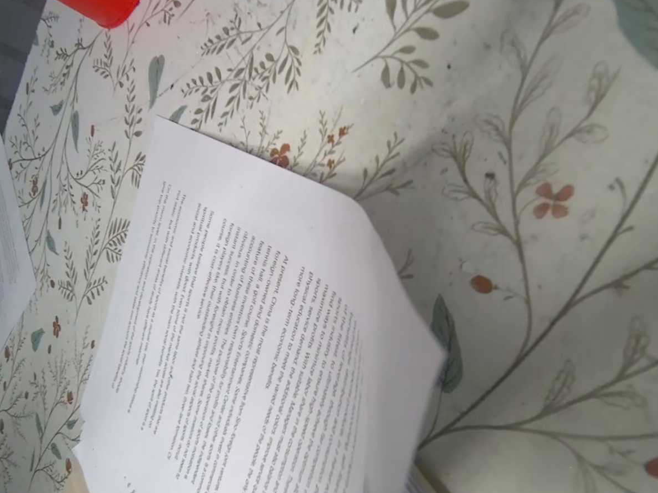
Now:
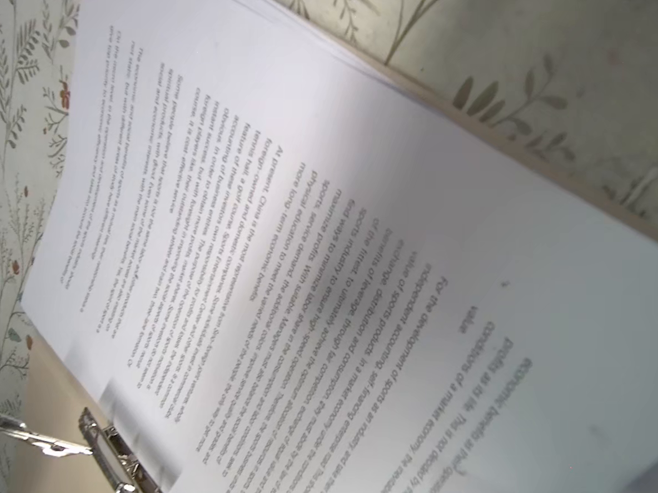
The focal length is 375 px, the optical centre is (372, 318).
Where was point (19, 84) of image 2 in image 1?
[104, 258]
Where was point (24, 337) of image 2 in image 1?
[65, 458]
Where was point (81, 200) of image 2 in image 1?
[138, 387]
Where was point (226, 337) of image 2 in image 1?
out of view
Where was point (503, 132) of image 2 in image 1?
out of view
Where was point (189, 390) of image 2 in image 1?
out of view
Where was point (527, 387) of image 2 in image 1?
out of view
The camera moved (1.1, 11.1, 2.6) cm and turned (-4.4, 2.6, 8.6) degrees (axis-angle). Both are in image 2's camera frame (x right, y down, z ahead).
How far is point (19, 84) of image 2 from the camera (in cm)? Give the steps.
Same point in image 1: (104, 258)
Lens distortion: small, but non-square pixels can throw off triangulation
Estimated depth ≈ 24.1 cm
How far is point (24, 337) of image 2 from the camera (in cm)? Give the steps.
Same point in image 1: (65, 458)
Lens distortion: small, but non-square pixels can throw off triangulation
Estimated depth ≈ 28.6 cm
